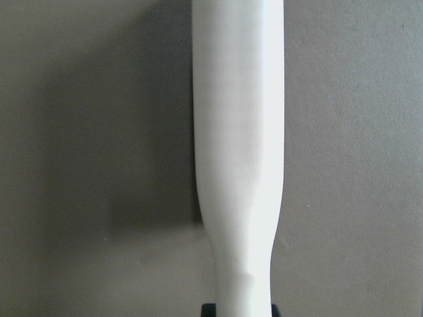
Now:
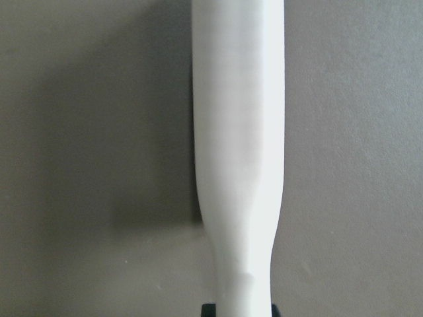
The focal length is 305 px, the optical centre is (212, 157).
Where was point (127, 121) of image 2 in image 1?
[102, 98]
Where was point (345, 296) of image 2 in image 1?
[322, 269]
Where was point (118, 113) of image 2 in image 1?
[94, 91]
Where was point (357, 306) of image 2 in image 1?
[335, 278]
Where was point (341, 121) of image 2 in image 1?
[316, 95]
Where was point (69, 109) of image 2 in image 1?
[44, 87]
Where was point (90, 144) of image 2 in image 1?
[66, 122]
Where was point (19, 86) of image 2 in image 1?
out of view
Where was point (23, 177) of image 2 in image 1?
[0, 157]
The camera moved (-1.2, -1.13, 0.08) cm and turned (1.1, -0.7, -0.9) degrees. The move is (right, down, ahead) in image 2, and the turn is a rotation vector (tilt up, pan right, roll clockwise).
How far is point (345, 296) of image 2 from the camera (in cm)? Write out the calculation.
In image 1: (322, 269)
Lens distortion: small
Without the rotation = (322, 269) rotated by (-1.1, 0.7, 0.9) degrees = (325, 278)
Parallax in x = 325 − 345 = -20 px
Pixels from centre = 325 − 212 = 113 px
Depth = (focal length × move right − pixels from centre × move ahead) / parallax = (305 × (-1.2) − 113 × 0.08) / (-20) = (-366 − 9.04) / (-20) = -375.04 / (-20) = 18.8 cm
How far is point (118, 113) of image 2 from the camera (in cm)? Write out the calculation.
In image 1: (94, 91)
Lens distortion: small
Without the rotation = (94, 91) rotated by (-1.1, 0.7, 0.9) degrees = (100, 96)
Parallax in x = 100 − 118 = -18 px
Pixels from centre = 100 − 212 = -112 px
Depth = (focal length × move right − pixels from centre × move ahead) / parallax = (305 × (-1.2) − (-112) × 0.08) / (-18) = (-366 − (-8.96)) / (-18) = -357.04 / (-18) = 19.8 cm
